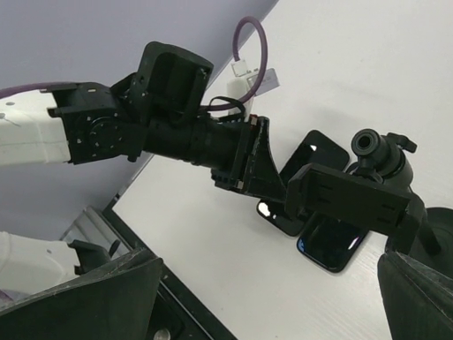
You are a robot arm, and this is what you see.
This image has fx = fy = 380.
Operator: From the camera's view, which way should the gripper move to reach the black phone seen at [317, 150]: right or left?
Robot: Right.
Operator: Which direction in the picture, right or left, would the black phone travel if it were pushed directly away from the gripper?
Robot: Right.
